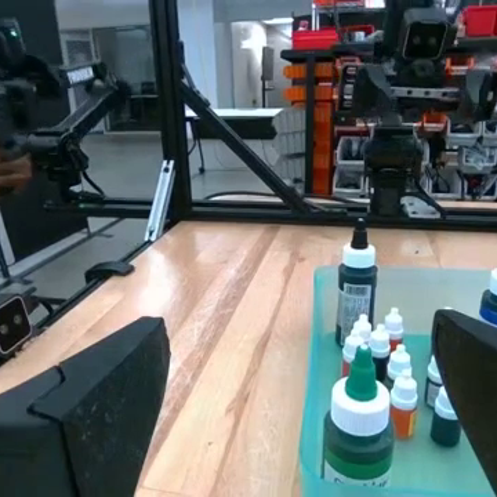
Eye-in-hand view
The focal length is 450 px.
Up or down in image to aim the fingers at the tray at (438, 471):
down
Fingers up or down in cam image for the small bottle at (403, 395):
down
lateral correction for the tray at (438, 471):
right
